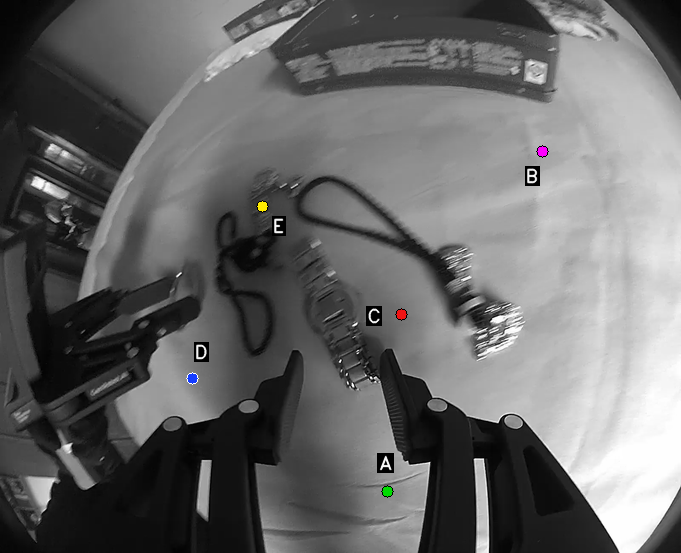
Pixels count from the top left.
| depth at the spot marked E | 0.186m |
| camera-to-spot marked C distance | 0.130m |
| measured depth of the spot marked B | 0.114m |
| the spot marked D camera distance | 0.177m |
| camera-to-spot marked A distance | 0.108m |
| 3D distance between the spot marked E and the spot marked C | 0.130m |
